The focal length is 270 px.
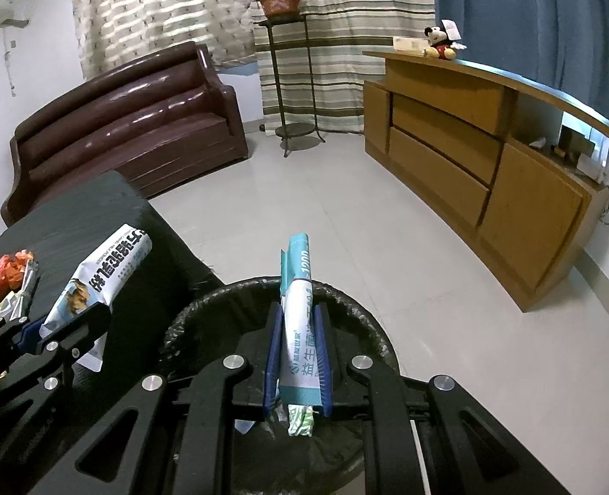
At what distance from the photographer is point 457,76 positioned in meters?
0.588

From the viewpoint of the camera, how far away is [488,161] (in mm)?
639

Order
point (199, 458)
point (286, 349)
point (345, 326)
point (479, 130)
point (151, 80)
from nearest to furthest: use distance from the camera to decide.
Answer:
point (199, 458) → point (286, 349) → point (345, 326) → point (479, 130) → point (151, 80)

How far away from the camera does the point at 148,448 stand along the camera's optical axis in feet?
0.129

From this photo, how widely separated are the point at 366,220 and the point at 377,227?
0.065 m

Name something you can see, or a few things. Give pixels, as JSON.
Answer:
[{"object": "bin", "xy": [299, 420]}]

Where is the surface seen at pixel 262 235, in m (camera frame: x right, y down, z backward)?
(-0.170, -0.048, -1.075)

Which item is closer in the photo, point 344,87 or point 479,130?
point 479,130

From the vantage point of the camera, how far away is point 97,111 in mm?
1277

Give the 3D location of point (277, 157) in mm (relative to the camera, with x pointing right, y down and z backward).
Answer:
(-167, -569, -1607)

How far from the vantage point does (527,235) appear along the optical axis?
0.559 m

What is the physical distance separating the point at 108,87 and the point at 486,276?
2.451m

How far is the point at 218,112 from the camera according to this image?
4.873 ft

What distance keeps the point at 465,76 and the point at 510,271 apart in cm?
62.0

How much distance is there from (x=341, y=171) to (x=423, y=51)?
768 millimetres

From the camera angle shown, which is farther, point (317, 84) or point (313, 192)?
point (317, 84)

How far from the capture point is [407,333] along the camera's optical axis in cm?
68.4

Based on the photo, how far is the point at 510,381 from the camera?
0.496 meters
